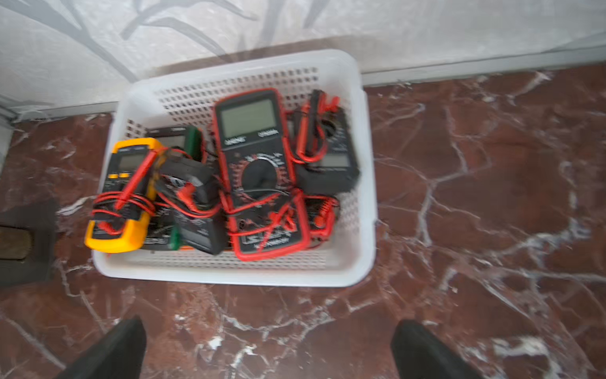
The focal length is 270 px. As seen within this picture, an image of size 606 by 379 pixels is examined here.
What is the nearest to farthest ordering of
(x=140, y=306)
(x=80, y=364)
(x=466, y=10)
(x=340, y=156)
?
(x=80, y=364), (x=340, y=156), (x=466, y=10), (x=140, y=306)

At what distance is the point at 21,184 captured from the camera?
48.1cm

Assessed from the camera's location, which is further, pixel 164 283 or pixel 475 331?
pixel 164 283

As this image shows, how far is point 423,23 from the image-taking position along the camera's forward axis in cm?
38.3

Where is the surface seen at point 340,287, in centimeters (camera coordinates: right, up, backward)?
(4.7, -12.4, -37.9)

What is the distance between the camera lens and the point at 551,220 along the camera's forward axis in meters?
0.37

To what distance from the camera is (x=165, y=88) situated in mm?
370

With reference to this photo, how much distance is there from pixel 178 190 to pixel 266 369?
0.26 meters

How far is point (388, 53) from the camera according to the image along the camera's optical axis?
1.413ft

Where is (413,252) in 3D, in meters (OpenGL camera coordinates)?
(0.142, -0.077, -0.380)

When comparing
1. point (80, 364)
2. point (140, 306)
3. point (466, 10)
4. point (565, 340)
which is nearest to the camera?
point (80, 364)

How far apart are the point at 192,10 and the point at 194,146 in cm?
17.3

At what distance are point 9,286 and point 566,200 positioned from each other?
0.88m

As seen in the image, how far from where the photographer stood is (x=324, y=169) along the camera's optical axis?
0.937ft

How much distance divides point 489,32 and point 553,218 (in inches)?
9.59

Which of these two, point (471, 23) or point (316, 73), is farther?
point (471, 23)

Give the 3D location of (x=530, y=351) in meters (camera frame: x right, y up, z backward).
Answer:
(0.251, -0.169, -0.346)

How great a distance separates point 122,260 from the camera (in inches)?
12.71

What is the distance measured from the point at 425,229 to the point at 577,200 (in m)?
0.17

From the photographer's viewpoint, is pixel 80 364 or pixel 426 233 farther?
pixel 426 233

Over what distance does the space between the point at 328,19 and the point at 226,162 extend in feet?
0.77

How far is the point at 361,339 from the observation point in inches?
14.31

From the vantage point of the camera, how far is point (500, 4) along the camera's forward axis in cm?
36.3
